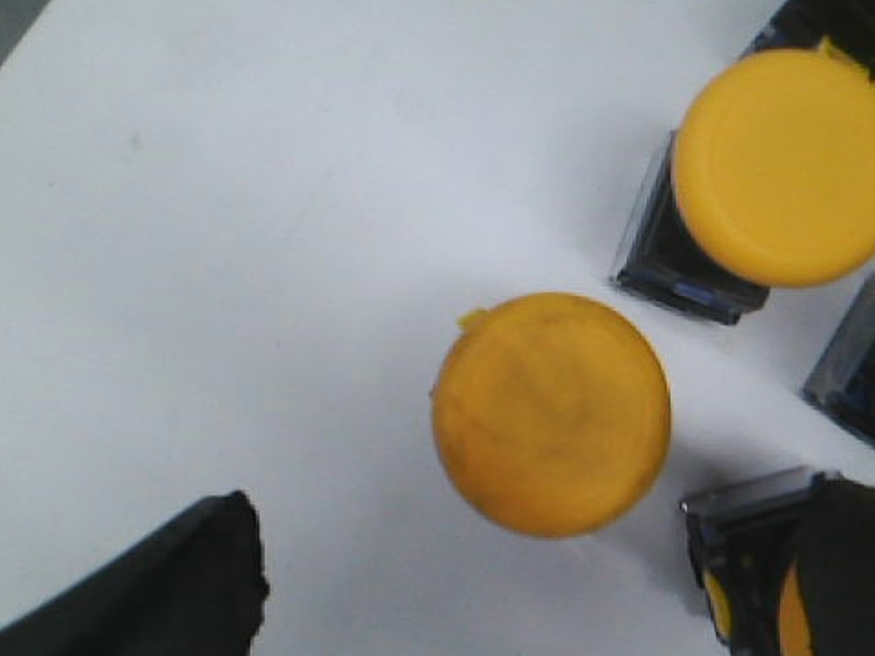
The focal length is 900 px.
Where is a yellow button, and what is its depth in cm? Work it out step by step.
Pixel: (550, 391)
Edges: (551, 295), (551, 536)
Size in the image = 536 − 295 = 241 px
Real size ≈ 3.8 cm
Depth = focal length × real size ÷ size in the image = 900 × 3.8 ÷ 241 = 14.2 cm
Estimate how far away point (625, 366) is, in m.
0.142
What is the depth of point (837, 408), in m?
0.207
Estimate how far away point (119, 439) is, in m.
0.210
